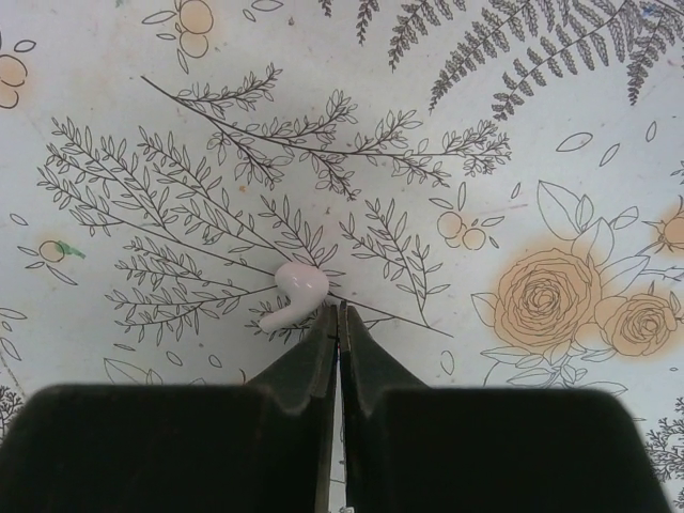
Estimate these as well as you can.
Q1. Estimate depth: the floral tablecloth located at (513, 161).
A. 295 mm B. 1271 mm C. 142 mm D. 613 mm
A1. C

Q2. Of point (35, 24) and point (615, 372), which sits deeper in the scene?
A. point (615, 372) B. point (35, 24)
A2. A

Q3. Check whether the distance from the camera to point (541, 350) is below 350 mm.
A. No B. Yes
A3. B

